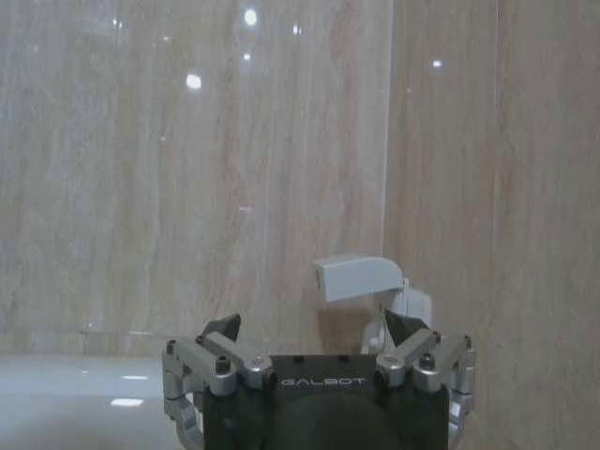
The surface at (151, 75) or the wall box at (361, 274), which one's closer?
wall box at (361, 274)
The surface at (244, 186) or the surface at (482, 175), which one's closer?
surface at (482, 175)
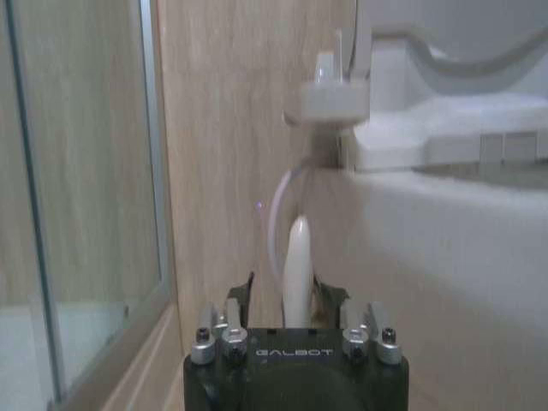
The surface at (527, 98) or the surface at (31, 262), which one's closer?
surface at (31, 262)
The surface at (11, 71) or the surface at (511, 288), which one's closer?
surface at (511, 288)
